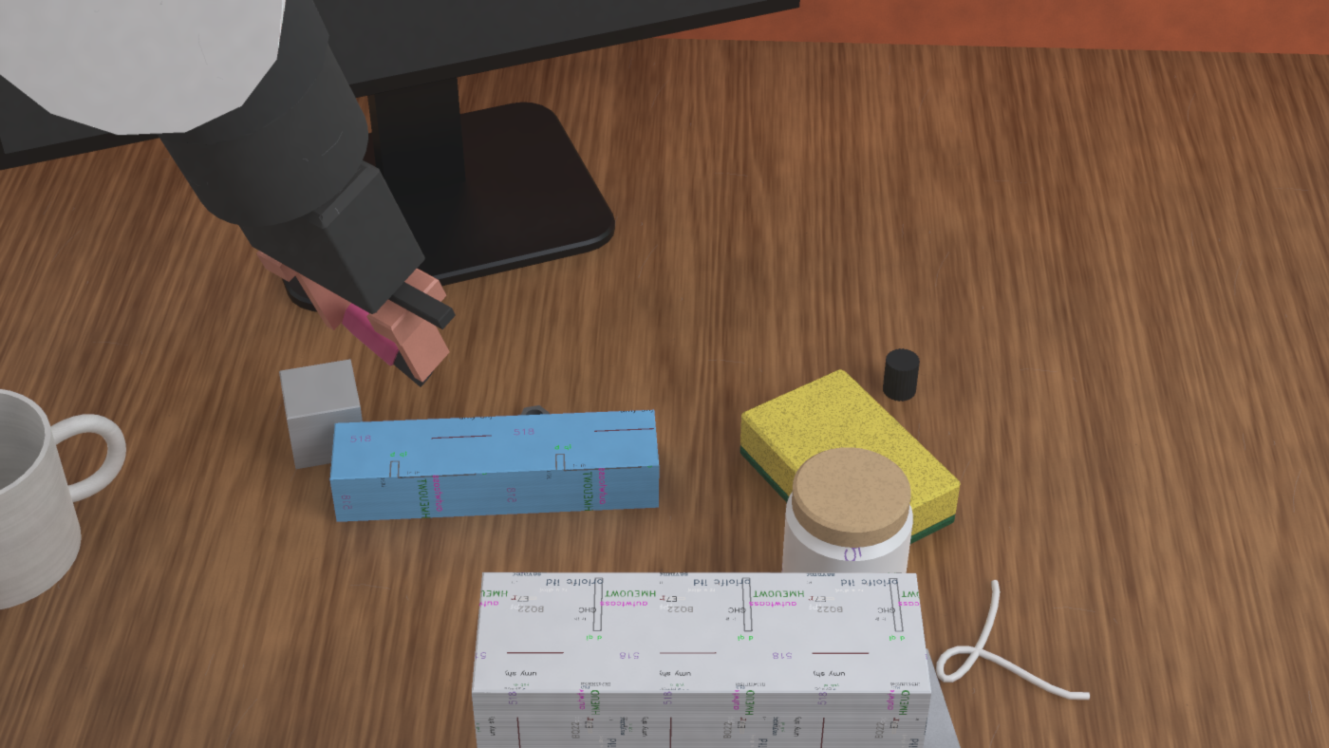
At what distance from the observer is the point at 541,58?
4.136 ft

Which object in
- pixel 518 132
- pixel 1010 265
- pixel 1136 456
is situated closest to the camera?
pixel 1136 456

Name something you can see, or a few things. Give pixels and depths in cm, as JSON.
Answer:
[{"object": "mug", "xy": [43, 495], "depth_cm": 102.9}]

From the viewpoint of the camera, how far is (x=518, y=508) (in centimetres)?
109.9

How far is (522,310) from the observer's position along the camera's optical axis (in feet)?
4.04

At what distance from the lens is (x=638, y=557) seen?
1.08 meters

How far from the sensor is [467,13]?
47.96 inches

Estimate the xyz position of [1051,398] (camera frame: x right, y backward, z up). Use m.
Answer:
(0.234, -1.175, -0.015)

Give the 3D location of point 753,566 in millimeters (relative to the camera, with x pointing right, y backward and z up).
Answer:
(49, -1075, -106)

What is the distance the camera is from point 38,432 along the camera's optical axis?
3.492ft

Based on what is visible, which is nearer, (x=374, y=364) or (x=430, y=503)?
(x=430, y=503)

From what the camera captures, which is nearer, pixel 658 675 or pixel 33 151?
pixel 658 675

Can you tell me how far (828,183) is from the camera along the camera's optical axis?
133.2 centimetres

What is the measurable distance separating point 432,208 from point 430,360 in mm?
485

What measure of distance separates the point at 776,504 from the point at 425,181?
1.180 feet

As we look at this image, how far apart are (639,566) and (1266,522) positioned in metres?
0.36

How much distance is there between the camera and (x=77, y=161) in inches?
53.05

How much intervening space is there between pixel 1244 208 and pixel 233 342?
2.211 feet
